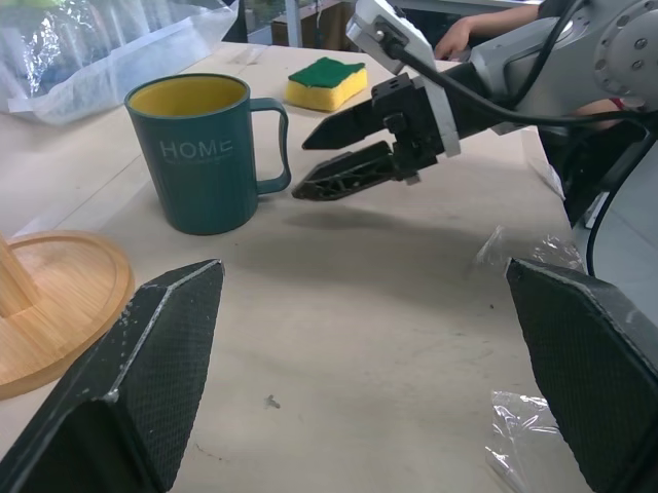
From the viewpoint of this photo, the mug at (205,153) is 10 inches away.
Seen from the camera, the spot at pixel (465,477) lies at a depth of 7 inches.
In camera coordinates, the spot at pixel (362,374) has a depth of 8 inches.
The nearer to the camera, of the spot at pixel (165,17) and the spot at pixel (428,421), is the spot at pixel (428,421).
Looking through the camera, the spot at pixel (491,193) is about 13 inches away.
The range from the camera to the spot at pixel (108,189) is 13 inches.
